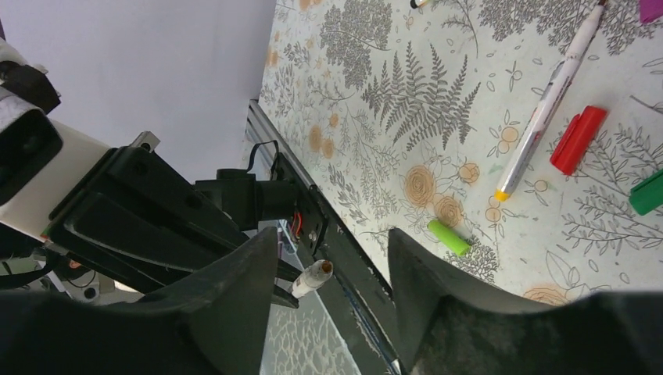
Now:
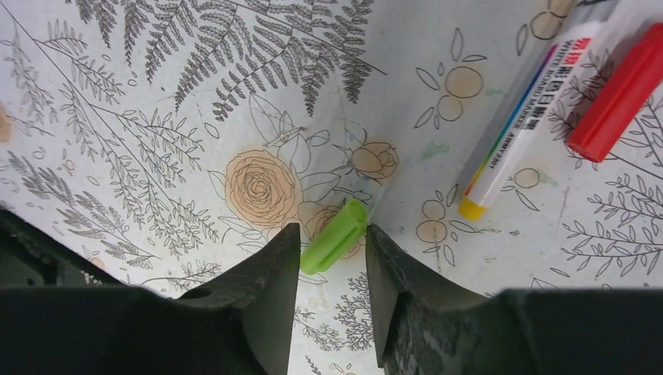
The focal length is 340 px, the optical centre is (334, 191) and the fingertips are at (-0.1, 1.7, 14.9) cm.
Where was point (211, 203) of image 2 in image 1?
[397, 191]
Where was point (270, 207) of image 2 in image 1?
[421, 195]
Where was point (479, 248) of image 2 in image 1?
[517, 227]
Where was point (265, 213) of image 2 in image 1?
[418, 198]
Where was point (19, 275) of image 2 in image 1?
[315, 222]
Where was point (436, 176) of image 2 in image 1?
[496, 182]
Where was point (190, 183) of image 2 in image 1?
[391, 180]
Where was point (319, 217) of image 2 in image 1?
[441, 202]
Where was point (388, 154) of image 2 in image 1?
[474, 169]
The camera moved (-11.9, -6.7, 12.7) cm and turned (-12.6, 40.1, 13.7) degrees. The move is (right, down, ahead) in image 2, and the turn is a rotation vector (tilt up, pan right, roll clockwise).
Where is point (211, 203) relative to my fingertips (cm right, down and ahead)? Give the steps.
In image 1: (397, 191)
Lens distortion: small
Corrected for the turn = (397, 191) rotated by (12.6, -40.1, -13.7) degrees = (127, 122)
Shift in x = 127 − 211 = -84 px
Pixels from centre = 127 − 334 = -207 px
Depth = (focal length × move right − pixels from centre × move ahead) ÷ shift = (340 × (-11.9) − (-207) × 12.7) ÷ (-84) = (-4046 − (-2628.9)) ÷ (-84) = -1417.1 ÷ (-84) = 16.9 cm
Right of the camera = (x − centre x) × depth ÷ focal length = (211 − 334) × 16.9 ÷ 340 = -6.1 cm
Down from the camera = (y − centre y) × depth ÷ focal length = (203 − 191) × 16.9 ÷ 340 = 0.6 cm
From the fingertips = (right, down, depth) − fingertips = (-6.1, 0.6, 16.9) − (-0.1, 1.7, 14.9) = (-6.0, -1.1, 2.0) cm
Would the fingertips close on that exact spot? no
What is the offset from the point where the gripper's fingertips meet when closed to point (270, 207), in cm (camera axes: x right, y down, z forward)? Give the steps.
In image 1: (421, 195)
Lens distortion: small
Corrected for the turn = (421, 195) rotated by (12.6, -40.1, -13.7) degrees = (158, 122)
Shift in x = 158 − 270 = -112 px
Pixels from centre = 158 − 334 = -176 px
Depth = (focal length × move right − pixels from centre × move ahead) ÷ shift = (340 × (-11.9) − (-176) × 12.7) ÷ (-112) = (-4046 − (-2235.2)) ÷ (-112) = -1810.8 ÷ (-112) = 16.2 cm
Right of the camera = (x − centre x) × depth ÷ focal length = (270 − 334) × 16.2 ÷ 340 = -3.0 cm
Down from the camera = (y − centre y) × depth ÷ focal length = (207 − 191) × 16.2 ÷ 340 = 0.8 cm
From the fingertips = (right, down, depth) − fingertips = (-3.0, 0.8, 16.2) − (-0.1, 1.7, 14.9) = (-2.9, -0.9, 1.3) cm
Would the fingertips close on that exact spot? no
